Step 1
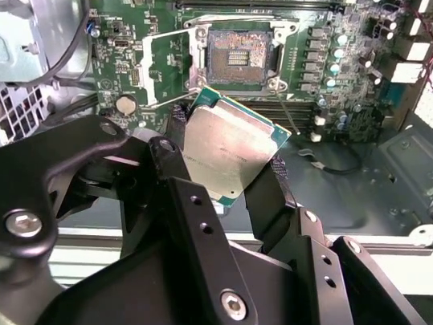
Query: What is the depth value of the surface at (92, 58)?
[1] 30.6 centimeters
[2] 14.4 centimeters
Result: [1] 30.6 centimeters
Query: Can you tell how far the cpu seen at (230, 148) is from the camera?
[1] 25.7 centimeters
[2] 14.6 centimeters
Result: [2] 14.6 centimeters
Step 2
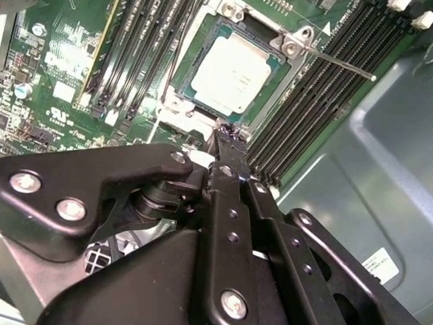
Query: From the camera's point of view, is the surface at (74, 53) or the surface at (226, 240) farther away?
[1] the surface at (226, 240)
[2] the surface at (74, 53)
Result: [2] the surface at (74, 53)
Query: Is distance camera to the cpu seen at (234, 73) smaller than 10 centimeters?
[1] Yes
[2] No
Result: [2] No
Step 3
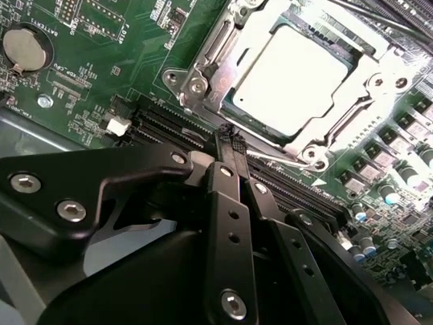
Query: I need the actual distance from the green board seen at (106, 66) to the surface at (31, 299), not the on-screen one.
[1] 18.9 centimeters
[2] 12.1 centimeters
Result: [2] 12.1 centimeters
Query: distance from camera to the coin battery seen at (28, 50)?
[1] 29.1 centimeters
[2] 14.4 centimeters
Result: [2] 14.4 centimeters
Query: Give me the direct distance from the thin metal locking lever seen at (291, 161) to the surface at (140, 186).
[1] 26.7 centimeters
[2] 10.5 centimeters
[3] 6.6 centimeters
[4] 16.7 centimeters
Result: [2] 10.5 centimeters
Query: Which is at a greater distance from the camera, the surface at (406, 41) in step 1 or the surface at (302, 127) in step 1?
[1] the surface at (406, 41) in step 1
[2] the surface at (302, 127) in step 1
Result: [2] the surface at (302, 127) in step 1
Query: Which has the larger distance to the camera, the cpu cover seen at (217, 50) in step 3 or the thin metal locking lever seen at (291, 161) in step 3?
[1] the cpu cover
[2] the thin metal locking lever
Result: [2] the thin metal locking lever
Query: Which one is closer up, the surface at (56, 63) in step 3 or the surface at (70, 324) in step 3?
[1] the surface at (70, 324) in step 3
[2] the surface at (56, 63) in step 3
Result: [1] the surface at (70, 324) in step 3
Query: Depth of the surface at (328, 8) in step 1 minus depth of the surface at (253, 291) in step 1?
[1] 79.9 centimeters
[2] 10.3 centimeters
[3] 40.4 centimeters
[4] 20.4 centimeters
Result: [4] 20.4 centimeters
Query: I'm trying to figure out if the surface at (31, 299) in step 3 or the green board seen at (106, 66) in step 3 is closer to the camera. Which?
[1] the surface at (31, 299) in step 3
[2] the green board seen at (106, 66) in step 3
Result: [1] the surface at (31, 299) in step 3
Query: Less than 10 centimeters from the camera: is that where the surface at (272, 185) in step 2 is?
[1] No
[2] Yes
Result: [1] No
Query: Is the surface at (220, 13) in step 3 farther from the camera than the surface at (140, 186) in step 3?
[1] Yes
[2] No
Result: [1] Yes
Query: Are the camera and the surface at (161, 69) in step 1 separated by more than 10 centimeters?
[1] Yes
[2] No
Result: [1] Yes
